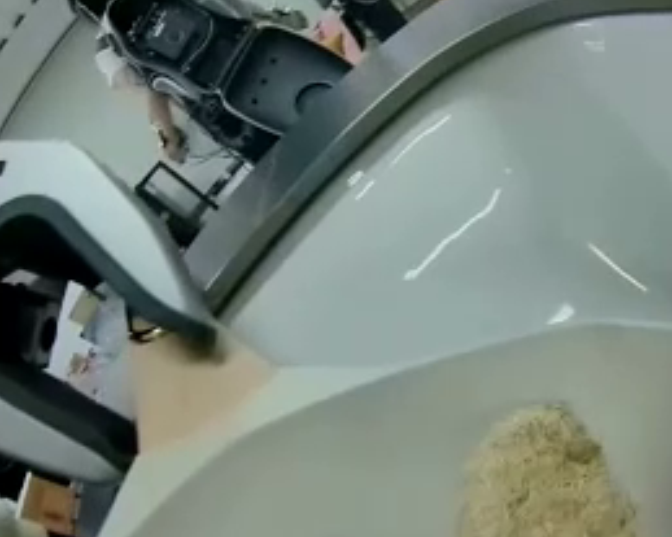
the tan scrubber at (543, 489) z-depth: 4 in
line length the spot at pixel (229, 315) to the tan scrubber at (543, 489): 7 in
distance from the spot at pixel (297, 322) to the spot at pixel (434, 328): 3 in
farther from viewpoint the spot at pixel (647, 426) vs the spot at pixel (579, 211): The spot at pixel (579, 211)
distance from the spot at pixel (250, 398) to the spot at pixel (579, 211): 6 in
the spot at pixel (250, 398) depth from viewpoint: 5 in
proximity winner the spot at pixel (297, 322) vs the spot at pixel (564, 112): The spot at pixel (564, 112)
range to the spot at pixel (229, 315): 9 in
